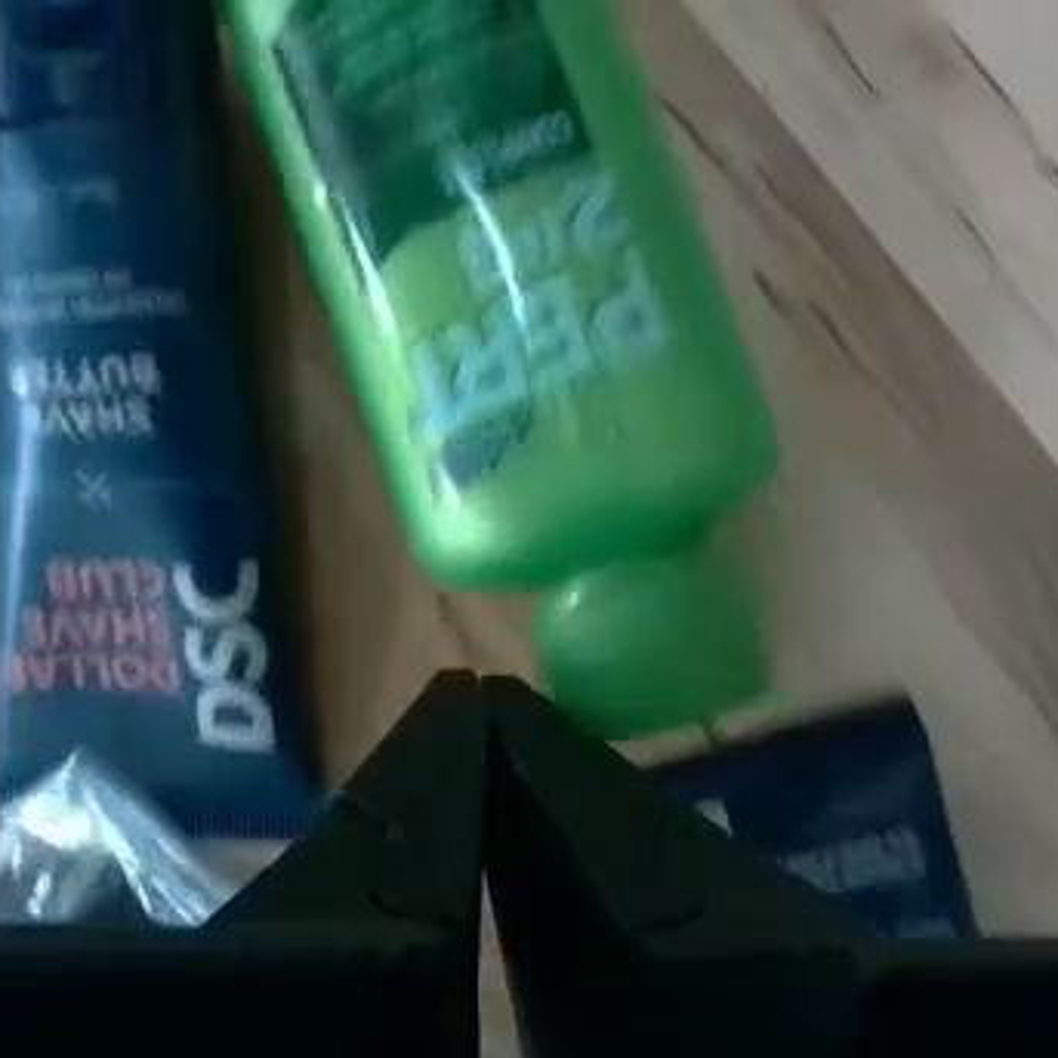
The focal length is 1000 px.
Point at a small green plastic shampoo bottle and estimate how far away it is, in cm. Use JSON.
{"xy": [572, 427], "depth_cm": 9.2}
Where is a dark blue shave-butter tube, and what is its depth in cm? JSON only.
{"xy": [146, 661], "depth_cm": 11.8}
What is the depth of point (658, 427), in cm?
9.1
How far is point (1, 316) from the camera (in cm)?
11.2
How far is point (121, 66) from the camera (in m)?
0.107
